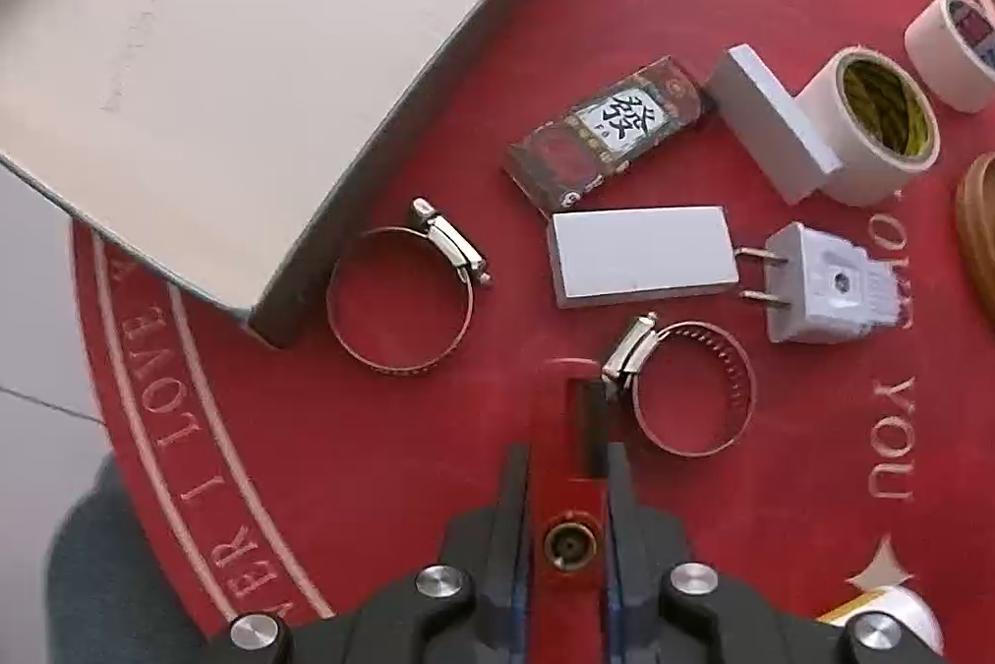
> Is the white box seen at (606,256) over 4 cm wide?
a. Yes b. No
b
> With respect to the white box seen at (606,256), is the white plug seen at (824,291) on the right or the left as seen in the photo?
a. left b. right
b
